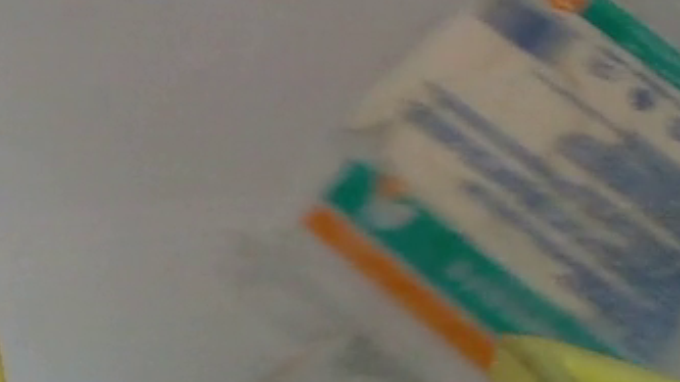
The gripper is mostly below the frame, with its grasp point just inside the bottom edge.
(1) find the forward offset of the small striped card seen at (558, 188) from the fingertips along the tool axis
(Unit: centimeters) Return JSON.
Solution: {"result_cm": 9.2}
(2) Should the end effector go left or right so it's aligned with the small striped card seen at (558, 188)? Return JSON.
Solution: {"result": "right"}
